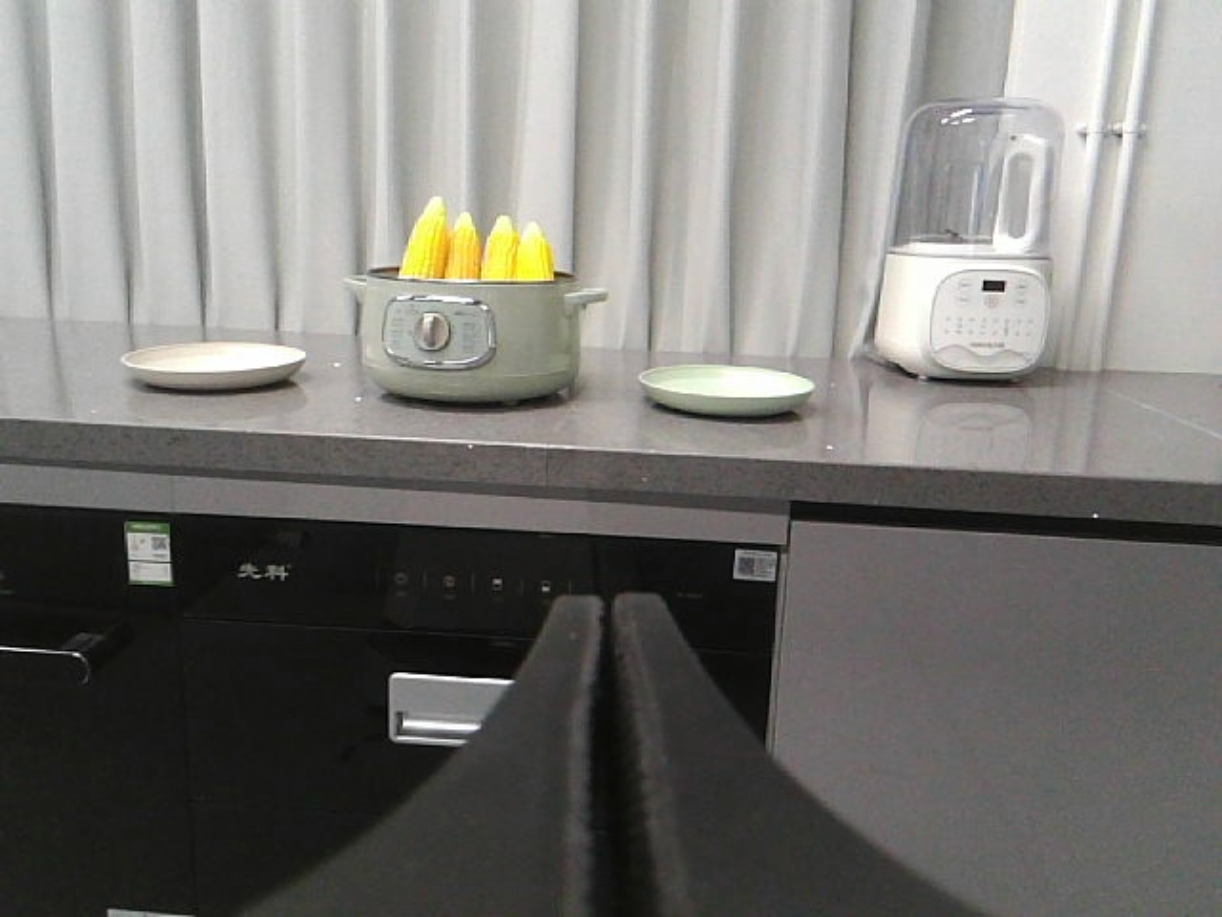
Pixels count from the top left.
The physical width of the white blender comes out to 0.214 m.
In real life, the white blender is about 0.359 m long.
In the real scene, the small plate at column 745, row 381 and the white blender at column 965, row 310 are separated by 0.323 m, point to point.
